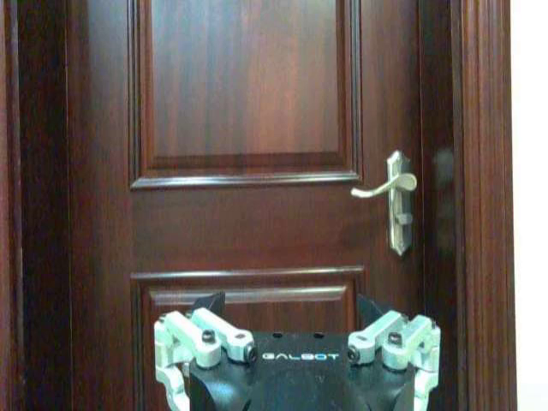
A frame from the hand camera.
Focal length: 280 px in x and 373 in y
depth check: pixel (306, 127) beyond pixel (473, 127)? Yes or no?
yes
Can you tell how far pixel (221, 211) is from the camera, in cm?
53.3 centimetres
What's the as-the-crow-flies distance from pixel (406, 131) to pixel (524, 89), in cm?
17.5 centimetres
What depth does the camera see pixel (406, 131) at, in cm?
53.6 centimetres
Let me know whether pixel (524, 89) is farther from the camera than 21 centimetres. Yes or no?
yes
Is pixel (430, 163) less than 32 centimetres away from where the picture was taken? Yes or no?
no
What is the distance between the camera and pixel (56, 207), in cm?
49.6 centimetres
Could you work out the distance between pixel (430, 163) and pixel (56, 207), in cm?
67.7 centimetres
